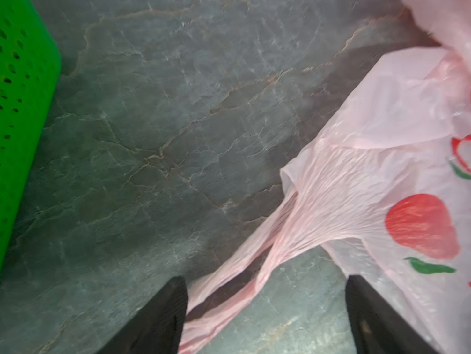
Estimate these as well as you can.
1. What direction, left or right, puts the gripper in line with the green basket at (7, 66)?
left
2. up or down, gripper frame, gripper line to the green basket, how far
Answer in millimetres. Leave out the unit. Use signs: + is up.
+81
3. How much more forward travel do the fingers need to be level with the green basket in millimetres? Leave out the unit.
69
